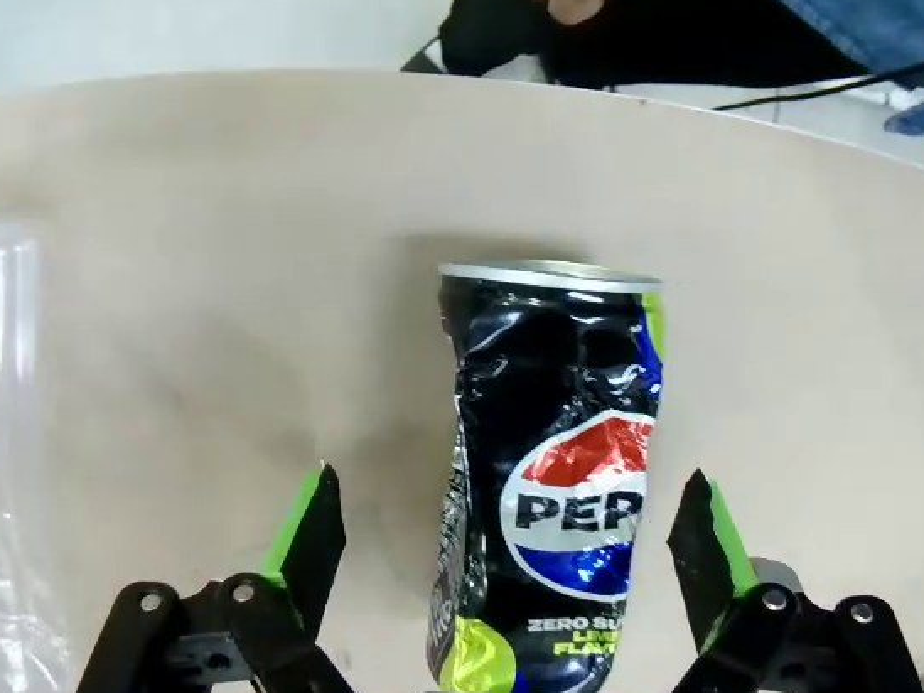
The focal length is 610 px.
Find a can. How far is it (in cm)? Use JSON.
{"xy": [553, 338], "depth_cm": 11.8}
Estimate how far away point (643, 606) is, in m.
0.195
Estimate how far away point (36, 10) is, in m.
0.691
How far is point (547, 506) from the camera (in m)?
0.125
